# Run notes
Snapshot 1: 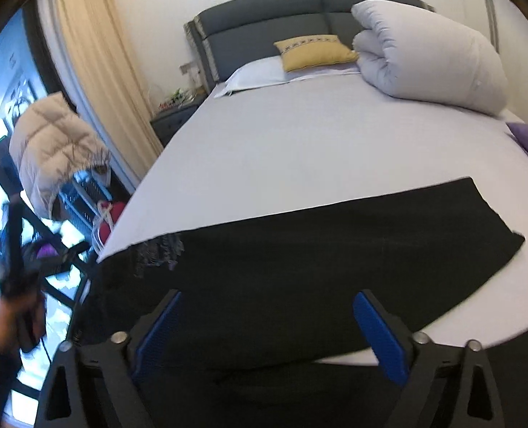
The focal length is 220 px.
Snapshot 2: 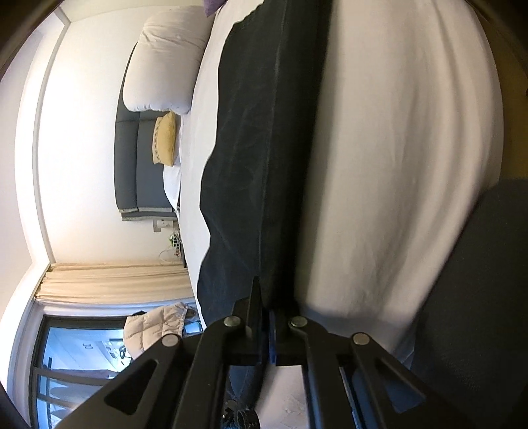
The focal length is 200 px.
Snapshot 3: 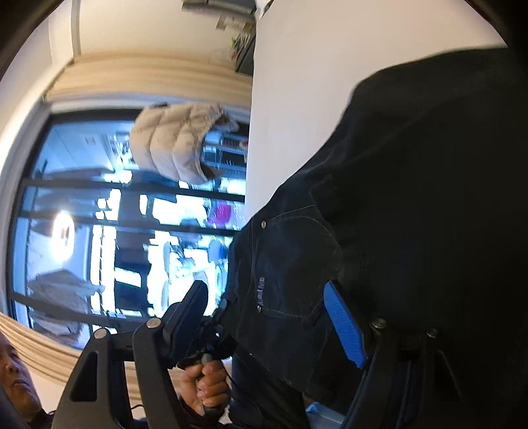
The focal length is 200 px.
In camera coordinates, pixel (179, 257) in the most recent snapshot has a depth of 100.3 inches.
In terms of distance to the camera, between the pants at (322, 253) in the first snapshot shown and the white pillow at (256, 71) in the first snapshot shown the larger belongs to the white pillow.
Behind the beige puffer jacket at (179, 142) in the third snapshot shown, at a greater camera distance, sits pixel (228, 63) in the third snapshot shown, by 16.7 inches.
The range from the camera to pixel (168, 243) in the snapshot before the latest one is 85.2 inches.
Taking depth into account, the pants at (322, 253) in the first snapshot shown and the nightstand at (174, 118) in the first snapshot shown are 64.1 inches apart.
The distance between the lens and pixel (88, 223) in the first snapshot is 48.7 inches.
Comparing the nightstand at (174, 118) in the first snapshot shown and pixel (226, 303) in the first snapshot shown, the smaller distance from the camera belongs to pixel (226, 303) in the first snapshot shown.
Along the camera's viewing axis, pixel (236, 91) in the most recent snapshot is 56.7 inches out.
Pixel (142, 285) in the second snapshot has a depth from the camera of 67.5 inches.
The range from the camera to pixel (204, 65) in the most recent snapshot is 52.4 inches.
